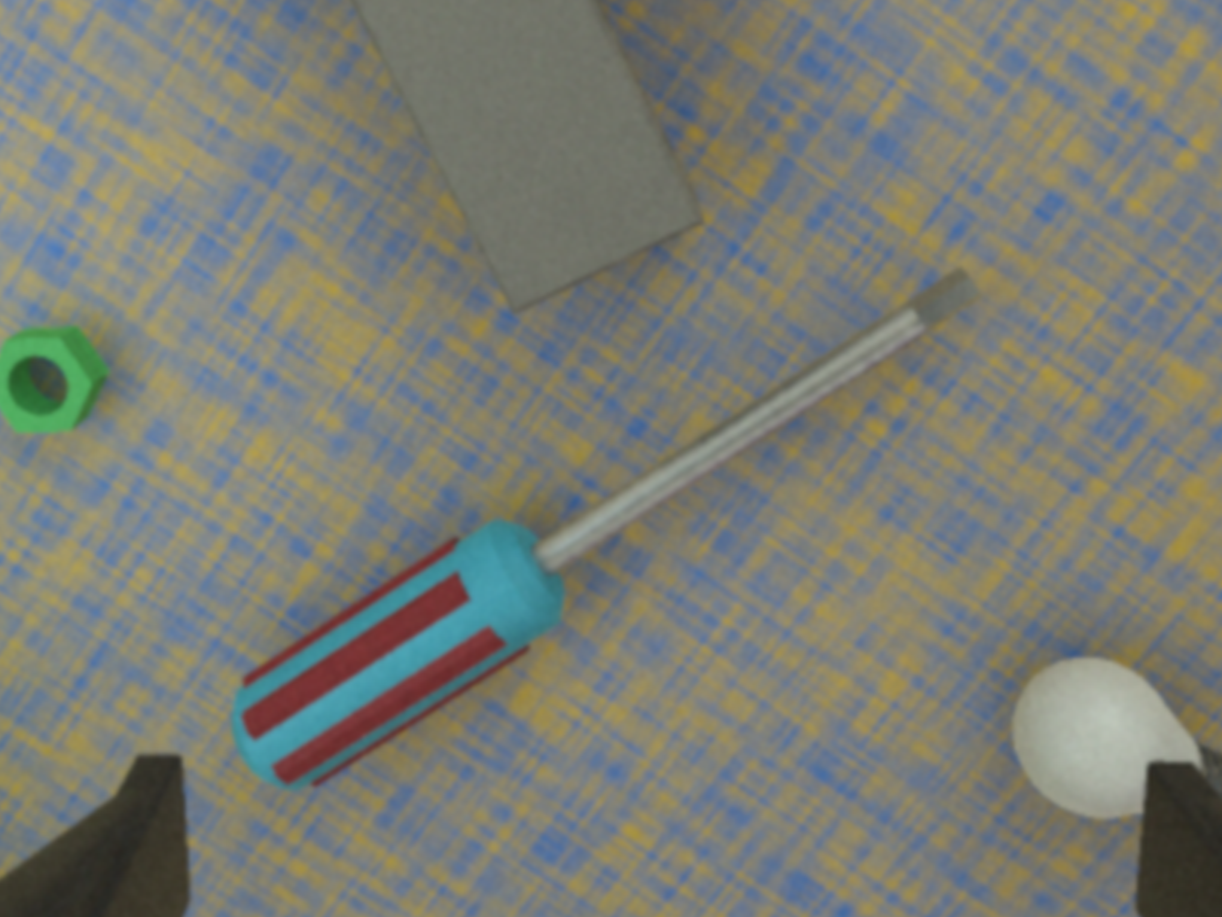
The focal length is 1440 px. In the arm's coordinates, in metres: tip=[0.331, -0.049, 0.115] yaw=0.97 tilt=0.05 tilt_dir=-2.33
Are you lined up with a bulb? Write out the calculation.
Bulb: pixel (1110, 738)
Spot straight below the gripper: (652, 534)
Error right in the image ≈ 0.070 m
Error up in the image ≈ -0.022 m
Image right, in the arm's axes = (cos(yaw), sin(yaw)) = (cos(0.97), sin(0.97)) = (0.565, 0.825)
Image up, in the arm's axes = (-sin(yaw), cos(yaw)) = (-0.825, 0.565)
Move = error right * image right + error up * image up = 0.070 * (0.565, 0.825) + (-0.022) * (-0.825, 0.565) = (0.058, 0.045) m
Goal = tip + move = (0.331, -0.049) + (0.058, 0.045) = (0.389, -0.004) m
Length of the move = sqrt(0.058^2 + 0.045^2) = 0.073 m
Lined up (within 0.02 m)? 0.073 >= 0.02, so no
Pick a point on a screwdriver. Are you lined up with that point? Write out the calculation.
Screwdriver: pixel (504, 586)
Spot straight below the gripper: (652, 534)
Error right in the image ≈ -0.023 m
Error up in the image ≈ -0.001 m
Image right, in the arm's axes = (cos(yaw), sin(yaw)) = (cos(0.97), sin(0.97)) = (0.565, 0.825)
Image up, in the arm's axes = (-sin(yaw), cos(yaw)) = (-0.825, 0.565)
Move = error right * image right + error up * image up = -0.023 * (0.565, 0.825) + (-0.001) * (-0.825, 0.565) = (-0.012, -0.020) m
Goal = tip + move = (0.331, -0.049) + (-0.012, -0.020) = (0.319, -0.069) m
Length of the move = sqrt((-0.012)^2 + (-0.020)^2) = 0.023 m
Lined up (within 0.02 m)? 0.023 >= 0.02, so no
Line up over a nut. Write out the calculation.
Nut: pixel (25, 397)
Spot straight below the gripper: (652, 534)
Error right in the image ≈ -0.106 m
Error up in the image ≈ 0.023 m
Image right, in the arm's axes = (cos(yaw), sin(yaw)) = (cos(0.97), sin(0.97)) = (0.565, 0.825)
Image up, in the arm's axes = (-sin(yaw), cos(yaw)) = (-0.825, 0.565)
Move = error right * image right + error up * image up = -0.106 * (0.565, 0.825) + 0.023 * (-0.825, 0.565) = (-0.079, -0.074) m
Goal = tip + move = (0.331, -0.049) + (-0.079, -0.074) = (0.252, -0.123) m
Length of the move = sqrt((-0.079)^2 + (-0.074)^2) = 0.108 m
Lined up already (within 0.02 m)? 0.108 >= 0.02, so no
